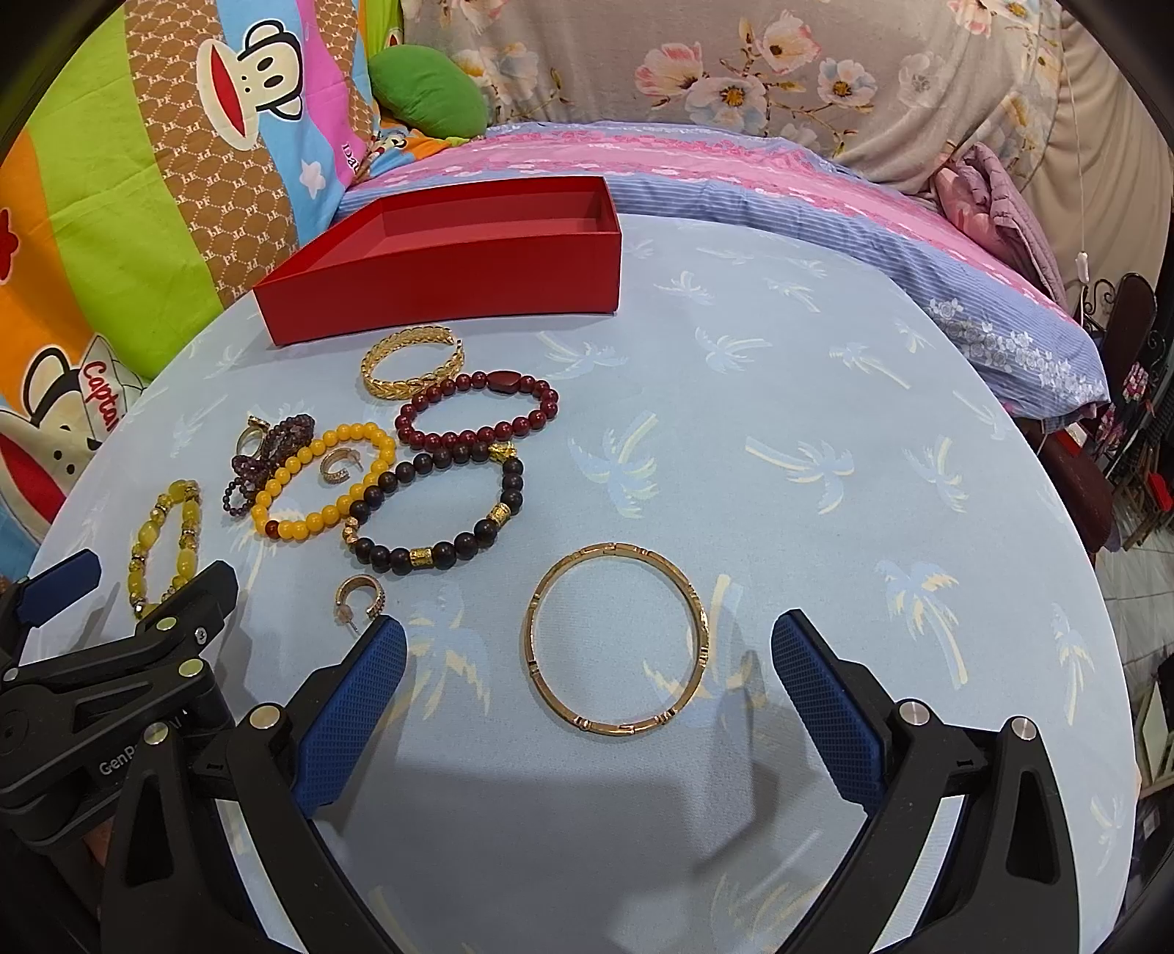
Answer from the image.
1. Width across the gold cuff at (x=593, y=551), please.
0.055 m
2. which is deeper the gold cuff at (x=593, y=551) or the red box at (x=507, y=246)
The red box
